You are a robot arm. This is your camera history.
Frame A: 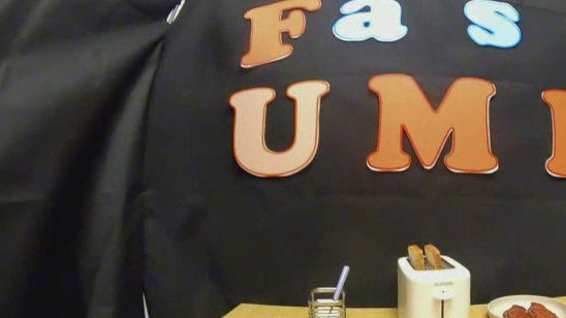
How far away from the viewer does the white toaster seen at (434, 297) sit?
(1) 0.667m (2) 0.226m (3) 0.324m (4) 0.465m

(4) 0.465m

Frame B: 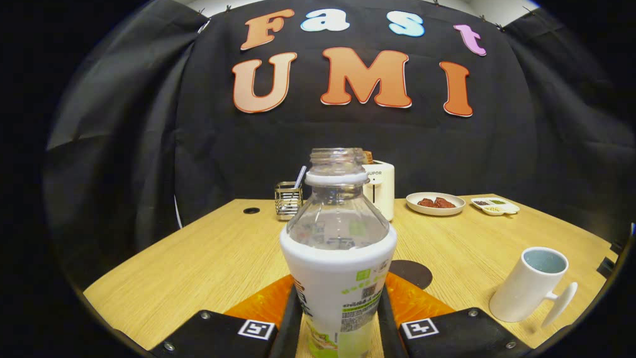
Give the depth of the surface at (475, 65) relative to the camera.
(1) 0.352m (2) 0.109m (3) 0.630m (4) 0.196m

(3) 0.630m

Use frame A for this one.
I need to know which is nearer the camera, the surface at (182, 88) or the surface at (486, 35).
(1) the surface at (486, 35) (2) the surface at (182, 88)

(1) the surface at (486, 35)

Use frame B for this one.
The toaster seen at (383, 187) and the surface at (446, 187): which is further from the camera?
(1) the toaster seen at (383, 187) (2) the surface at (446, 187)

(2) the surface at (446, 187)

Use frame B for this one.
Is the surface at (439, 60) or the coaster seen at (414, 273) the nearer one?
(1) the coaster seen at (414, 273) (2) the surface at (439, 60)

(1) the coaster seen at (414, 273)

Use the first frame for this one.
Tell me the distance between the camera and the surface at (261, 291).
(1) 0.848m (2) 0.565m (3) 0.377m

(1) 0.848m

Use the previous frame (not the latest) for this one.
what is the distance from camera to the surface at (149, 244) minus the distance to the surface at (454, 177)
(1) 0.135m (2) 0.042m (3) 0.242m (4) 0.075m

(1) 0.135m

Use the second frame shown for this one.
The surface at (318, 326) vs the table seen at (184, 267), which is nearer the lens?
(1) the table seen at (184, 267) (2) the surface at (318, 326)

(2) the surface at (318, 326)

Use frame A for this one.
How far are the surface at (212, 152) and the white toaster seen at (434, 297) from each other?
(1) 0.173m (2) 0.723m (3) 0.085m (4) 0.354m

(2) 0.723m

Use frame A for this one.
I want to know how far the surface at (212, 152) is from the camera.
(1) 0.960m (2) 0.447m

(1) 0.960m

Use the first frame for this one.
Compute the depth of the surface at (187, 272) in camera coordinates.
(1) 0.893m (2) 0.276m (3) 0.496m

(1) 0.893m

